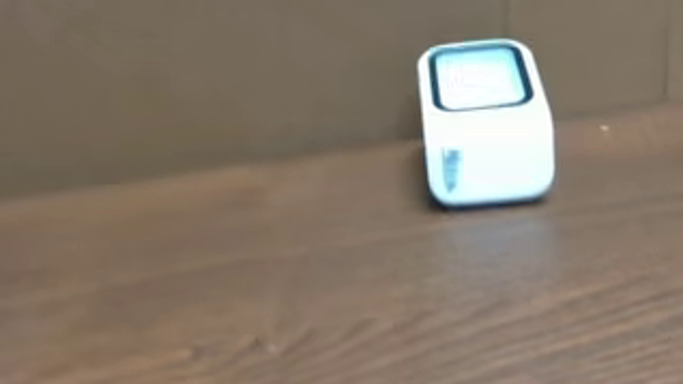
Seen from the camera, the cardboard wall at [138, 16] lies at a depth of 602 millimetres.
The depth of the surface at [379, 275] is 444 millimetres.
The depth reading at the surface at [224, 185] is 600 millimetres.
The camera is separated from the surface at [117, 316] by 445 millimetres.
